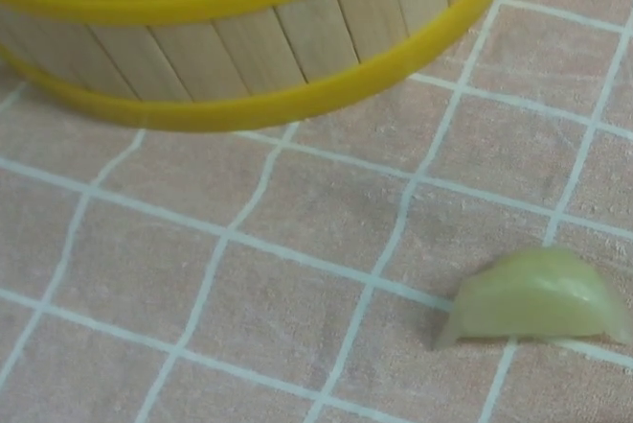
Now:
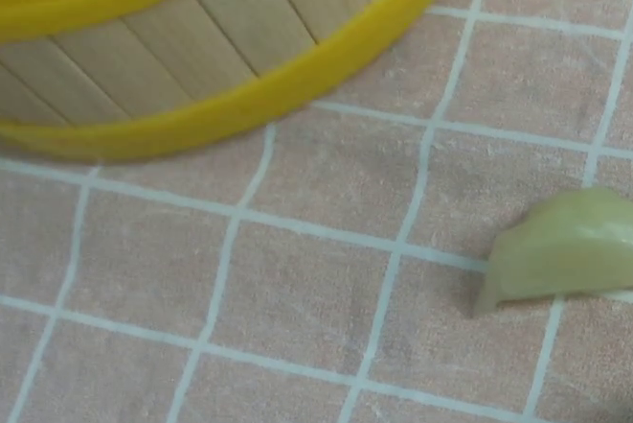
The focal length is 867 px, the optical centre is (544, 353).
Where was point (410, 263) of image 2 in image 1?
[381, 295]
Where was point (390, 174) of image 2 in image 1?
[371, 215]
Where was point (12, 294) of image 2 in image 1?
[1, 286]
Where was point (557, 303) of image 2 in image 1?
[511, 345]
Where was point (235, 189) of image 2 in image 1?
[227, 213]
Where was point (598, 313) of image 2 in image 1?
[545, 357]
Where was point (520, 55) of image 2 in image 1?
[498, 126]
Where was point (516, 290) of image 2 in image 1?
[476, 328]
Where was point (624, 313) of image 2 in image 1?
[569, 359]
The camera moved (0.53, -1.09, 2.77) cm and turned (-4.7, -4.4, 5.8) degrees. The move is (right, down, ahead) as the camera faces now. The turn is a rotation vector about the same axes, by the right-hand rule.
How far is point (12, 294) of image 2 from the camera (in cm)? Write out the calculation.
Match in image 1: (1, 286)
Lens distortion: small
Corrected for the turn = (1, 286) rotated by (4.7, 4.4, -5.8) degrees = (79, 269)
Shift in x = 79 - 12 = 67 px
Pixels from centre = 79 - 544 = -465 px
Depth = (focal length * move right - pixels from centre * move ahead) / shift = (867 * 0.53 - (-465) * 2.77) / 67 = (459.51 - (-1288.05)) / 67 = 1747.56 / 67 = 26.1 cm
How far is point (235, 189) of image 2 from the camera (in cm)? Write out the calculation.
Match in image 1: (227, 213)
Lens distortion: small
Corrected for the turn = (227, 213) rotated by (4.7, 4.4, -5.8) degrees = (281, 173)
Shift in x = 281 - 235 = 46 px
Pixels from centre = 281 - 544 = -263 px
Depth = (focal length * move right - pixels from centre * move ahead) / shift = (867 * 0.53 - (-263) * 2.77) / 46 = (459.51 - (-728.51)) / 46 = 1188.02 / 46 = 25.8 cm
